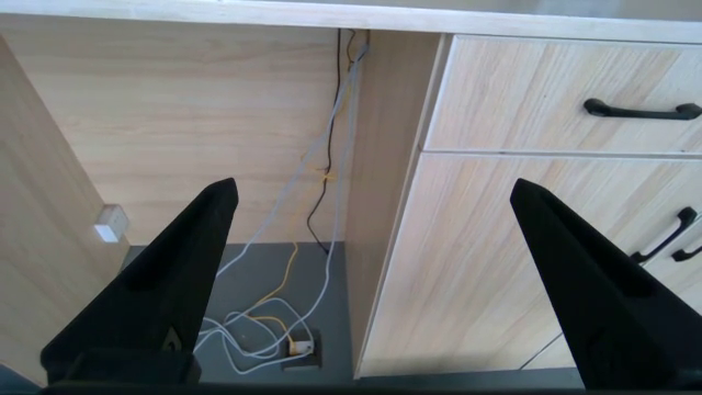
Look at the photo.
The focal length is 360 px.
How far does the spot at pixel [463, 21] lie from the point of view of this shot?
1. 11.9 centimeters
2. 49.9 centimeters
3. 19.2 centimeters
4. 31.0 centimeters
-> 4
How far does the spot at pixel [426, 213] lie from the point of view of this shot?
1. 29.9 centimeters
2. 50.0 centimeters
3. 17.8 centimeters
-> 2
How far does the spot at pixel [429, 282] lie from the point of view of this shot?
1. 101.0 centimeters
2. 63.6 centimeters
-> 2
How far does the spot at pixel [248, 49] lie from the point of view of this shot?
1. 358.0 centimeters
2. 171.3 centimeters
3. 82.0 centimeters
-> 3
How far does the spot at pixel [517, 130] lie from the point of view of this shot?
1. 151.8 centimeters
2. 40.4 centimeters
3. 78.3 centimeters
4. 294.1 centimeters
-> 2
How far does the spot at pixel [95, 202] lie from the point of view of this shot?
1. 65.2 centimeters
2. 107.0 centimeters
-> 2
